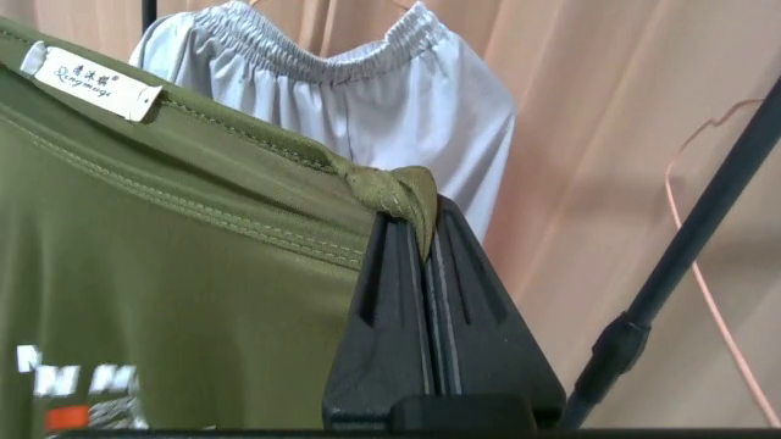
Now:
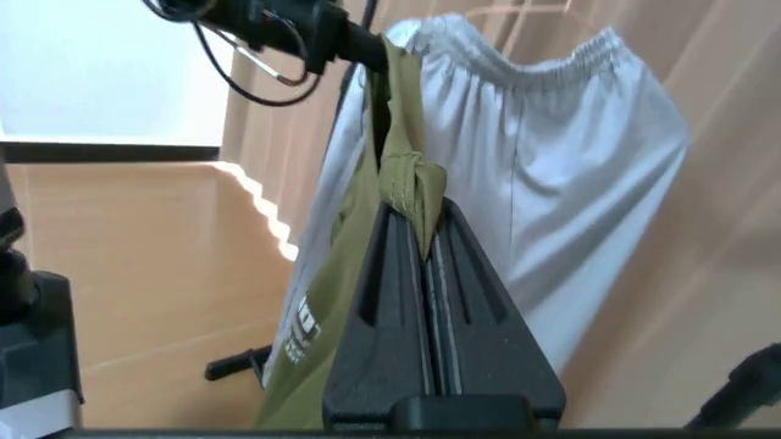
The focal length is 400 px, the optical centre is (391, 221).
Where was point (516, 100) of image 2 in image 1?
[338, 96]
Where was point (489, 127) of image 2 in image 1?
[314, 131]
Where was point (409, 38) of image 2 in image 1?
[183, 39]
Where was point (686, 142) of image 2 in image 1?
[515, 110]
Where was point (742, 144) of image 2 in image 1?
[562, 103]
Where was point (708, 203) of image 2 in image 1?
[545, 162]
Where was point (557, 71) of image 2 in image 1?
[373, 58]
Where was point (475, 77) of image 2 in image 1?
[282, 77]
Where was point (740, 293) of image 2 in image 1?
[584, 241]
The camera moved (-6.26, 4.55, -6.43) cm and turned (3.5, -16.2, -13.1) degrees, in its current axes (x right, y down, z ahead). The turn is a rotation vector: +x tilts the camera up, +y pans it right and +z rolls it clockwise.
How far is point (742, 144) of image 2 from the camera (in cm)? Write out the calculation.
In image 1: (562, 103)
Lens distortion: small
With the camera's turn undone = (562, 103) rotated by (-3.5, 16.2, 13.1) degrees = (740, 172)
Parallax in y = 172 - 144 = 28 px
Pixels from centre = 172 - 221 = -49 px
Depth = (focal length × move down - pixels from centre × move ahead) / parallax = (400 × 4.55 - (-49) × (-6.43)) / 28 = (1820 - 315.07) / 28 = 1504.93 / 28 = 53.7 cm
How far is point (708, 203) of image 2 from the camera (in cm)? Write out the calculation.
In image 1: (545, 162)
Lens distortion: small
With the camera's turn undone = (545, 162) rotated by (-3.5, 16.2, 13.1) degrees = (702, 236)
Parallax in y = 236 - 203 = 33 px
Pixels from centre = 236 - 221 = 15 px
Depth = (focal length × move down - pixels from centre × move ahead) / parallax = (400 × 4.55 - 15 × (-6.43)) / 33 = (1820 - (-96.45)) / 33 = 1916.45 / 33 = 58.1 cm
